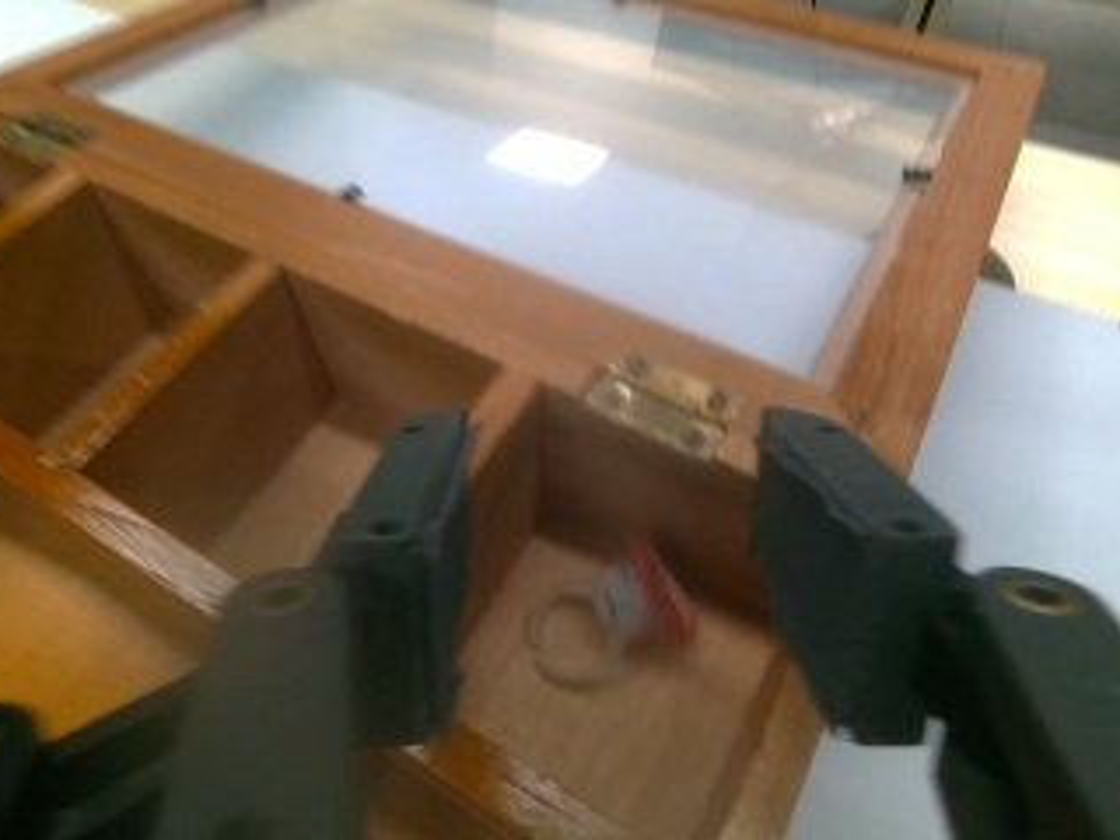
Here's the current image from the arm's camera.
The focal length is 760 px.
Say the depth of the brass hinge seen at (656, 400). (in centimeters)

Around 13.6 cm.

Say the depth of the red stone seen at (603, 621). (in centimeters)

Around 16.0 cm.

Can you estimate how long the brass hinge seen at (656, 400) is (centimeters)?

I'd say 2.5 cm.

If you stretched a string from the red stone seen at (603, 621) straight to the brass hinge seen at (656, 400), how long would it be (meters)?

Around 0.052 m, point to point.

